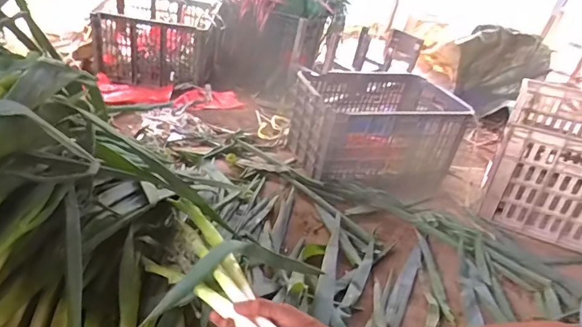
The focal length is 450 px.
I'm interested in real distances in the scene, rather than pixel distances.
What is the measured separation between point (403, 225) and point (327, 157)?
0.29m

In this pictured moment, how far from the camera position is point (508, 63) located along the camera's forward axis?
2269mm

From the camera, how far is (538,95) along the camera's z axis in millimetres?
1662

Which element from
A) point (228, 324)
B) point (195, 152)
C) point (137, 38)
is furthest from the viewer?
point (137, 38)

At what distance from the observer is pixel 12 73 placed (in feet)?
2.12

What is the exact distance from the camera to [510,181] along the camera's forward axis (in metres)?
1.32

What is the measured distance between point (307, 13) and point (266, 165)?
0.78 m

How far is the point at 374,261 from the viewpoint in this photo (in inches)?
44.92

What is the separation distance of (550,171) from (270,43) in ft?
3.63

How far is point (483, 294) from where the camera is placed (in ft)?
3.69

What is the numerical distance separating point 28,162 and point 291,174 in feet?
2.72

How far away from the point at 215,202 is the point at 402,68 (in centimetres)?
147.5

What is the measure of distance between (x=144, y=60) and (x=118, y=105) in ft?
0.80

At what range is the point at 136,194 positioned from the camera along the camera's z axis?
884 millimetres

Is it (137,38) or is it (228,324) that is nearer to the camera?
(228,324)

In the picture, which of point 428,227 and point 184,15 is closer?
point 428,227

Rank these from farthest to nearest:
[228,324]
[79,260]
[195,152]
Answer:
[195,152], [79,260], [228,324]

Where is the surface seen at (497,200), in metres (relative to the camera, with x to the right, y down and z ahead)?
(0.571, 0.108, 1.376)

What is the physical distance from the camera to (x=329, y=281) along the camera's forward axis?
1.03 meters

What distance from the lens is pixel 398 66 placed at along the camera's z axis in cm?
234.4

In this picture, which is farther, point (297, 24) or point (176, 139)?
point (297, 24)

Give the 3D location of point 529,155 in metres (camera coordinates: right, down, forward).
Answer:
(0.606, -0.019, 1.286)

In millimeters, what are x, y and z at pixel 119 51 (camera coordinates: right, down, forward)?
(-680, -445, 1716)
